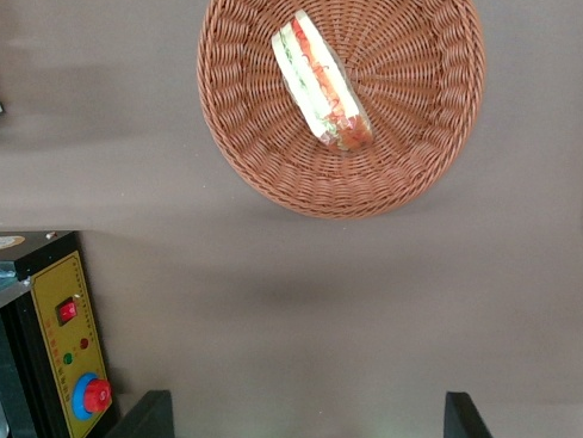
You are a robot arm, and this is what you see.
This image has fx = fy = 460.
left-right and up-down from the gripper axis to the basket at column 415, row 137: 9 centimeters right, 12 centimeters up.
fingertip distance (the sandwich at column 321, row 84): 34 centimeters.
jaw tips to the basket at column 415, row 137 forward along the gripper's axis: 38 centimeters.
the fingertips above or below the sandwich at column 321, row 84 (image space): Below.
